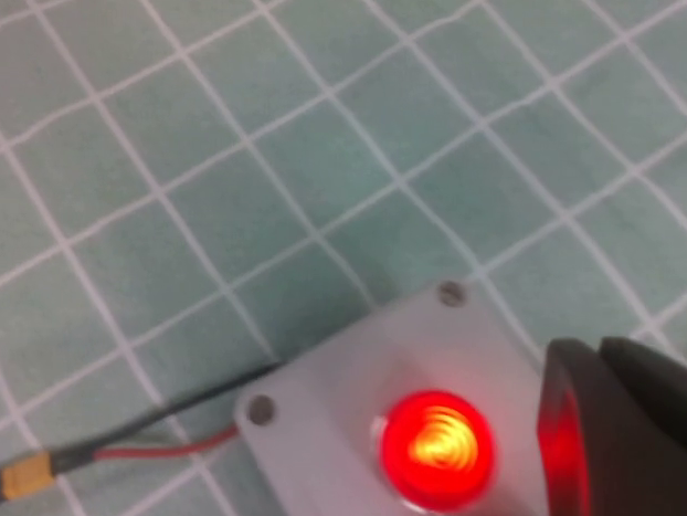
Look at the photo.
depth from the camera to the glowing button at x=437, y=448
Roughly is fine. approx. 0.15 m
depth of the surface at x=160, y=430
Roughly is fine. approx. 0.23 m
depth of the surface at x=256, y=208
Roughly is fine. approx. 0.26 m
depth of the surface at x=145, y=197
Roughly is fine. approx. 0.26 m
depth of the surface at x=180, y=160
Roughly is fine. approx. 0.26 m
